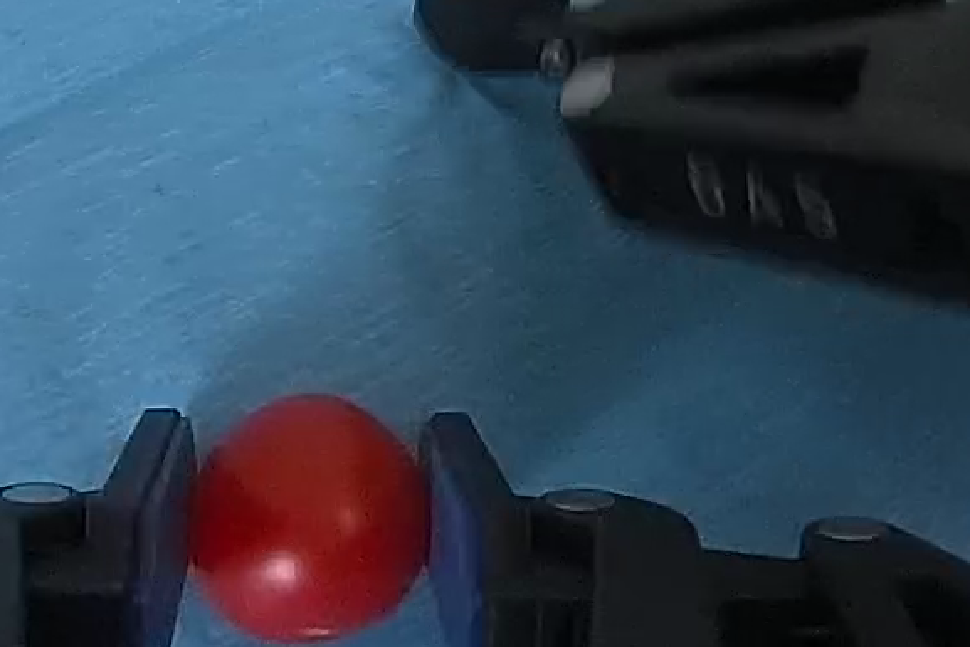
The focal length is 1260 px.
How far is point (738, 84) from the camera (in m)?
0.136
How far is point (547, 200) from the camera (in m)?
0.188
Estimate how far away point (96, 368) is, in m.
0.172
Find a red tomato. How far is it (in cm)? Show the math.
Pixel: (306, 515)
Edge pixels: (309, 395), (309, 641)
Span in the image = 641 - 395 = 246 px
True span ~ 2.8 cm
Distance from the camera = focal length * true span / span in the image = 1260 * 2.8 / 246 = 14.3 cm
